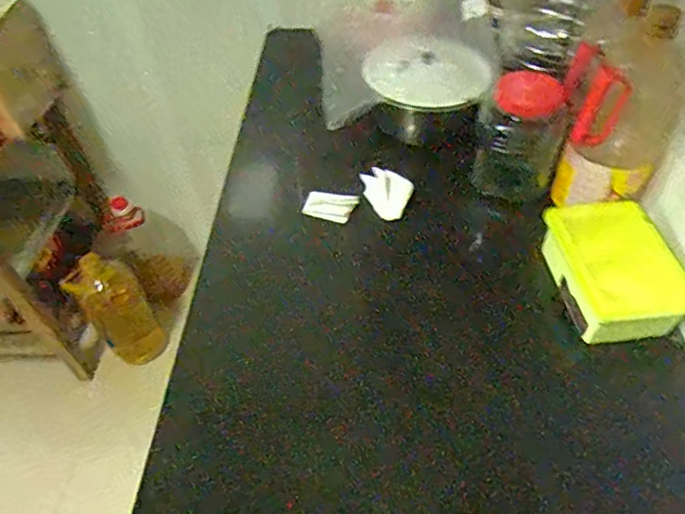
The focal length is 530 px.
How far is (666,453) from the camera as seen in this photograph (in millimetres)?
512

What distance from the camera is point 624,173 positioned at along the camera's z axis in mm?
643

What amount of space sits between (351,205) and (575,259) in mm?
309

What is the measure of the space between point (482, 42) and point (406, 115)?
0.612 feet

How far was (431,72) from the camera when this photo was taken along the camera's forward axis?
32.72 inches

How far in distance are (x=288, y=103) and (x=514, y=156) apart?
31.9 cm

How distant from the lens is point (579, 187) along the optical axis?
67.1 cm

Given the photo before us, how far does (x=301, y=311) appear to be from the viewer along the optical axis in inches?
26.52

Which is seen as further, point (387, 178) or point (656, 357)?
point (387, 178)

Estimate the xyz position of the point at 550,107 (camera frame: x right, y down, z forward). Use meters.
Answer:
(0.278, -0.200, 0.696)

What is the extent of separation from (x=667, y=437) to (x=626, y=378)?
7.0cm

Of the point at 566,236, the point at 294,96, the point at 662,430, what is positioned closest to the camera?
the point at 662,430

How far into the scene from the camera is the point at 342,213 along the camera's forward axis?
2.491ft

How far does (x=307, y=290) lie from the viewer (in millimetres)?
681

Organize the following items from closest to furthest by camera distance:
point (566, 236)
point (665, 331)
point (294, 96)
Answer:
point (665, 331) < point (566, 236) < point (294, 96)

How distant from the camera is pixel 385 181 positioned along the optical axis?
777 mm

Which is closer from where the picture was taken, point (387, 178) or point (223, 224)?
point (387, 178)

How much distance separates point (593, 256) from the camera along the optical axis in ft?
2.048

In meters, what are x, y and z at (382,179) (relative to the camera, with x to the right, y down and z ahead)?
(0.059, -0.114, 0.777)

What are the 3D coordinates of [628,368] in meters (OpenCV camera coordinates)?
(0.320, 0.124, 0.578)

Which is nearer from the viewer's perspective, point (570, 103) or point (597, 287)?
point (597, 287)

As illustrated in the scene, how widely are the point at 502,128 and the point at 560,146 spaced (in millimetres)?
86

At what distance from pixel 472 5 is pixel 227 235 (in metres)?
0.555
